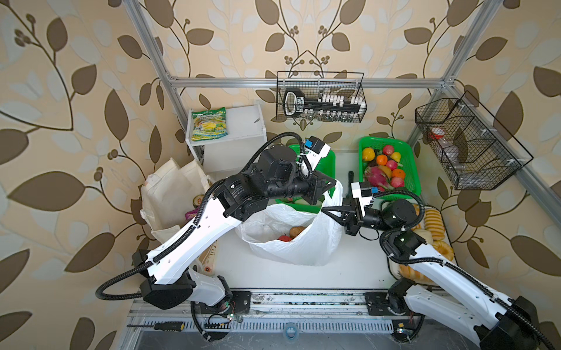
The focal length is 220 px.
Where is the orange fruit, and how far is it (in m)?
(382, 159), 1.106 m
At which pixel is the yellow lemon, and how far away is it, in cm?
(368, 154), 109.6 cm
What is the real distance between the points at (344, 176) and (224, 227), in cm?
82.1
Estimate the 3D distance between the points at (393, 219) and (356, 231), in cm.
9.9
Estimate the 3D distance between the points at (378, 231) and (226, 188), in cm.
42.3
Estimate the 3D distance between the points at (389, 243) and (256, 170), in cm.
39.5
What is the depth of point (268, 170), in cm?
39.9
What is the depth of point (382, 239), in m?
0.566
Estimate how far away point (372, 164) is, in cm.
111.8
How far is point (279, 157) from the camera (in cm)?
39.7
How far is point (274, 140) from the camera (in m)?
0.540
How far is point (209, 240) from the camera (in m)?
0.410
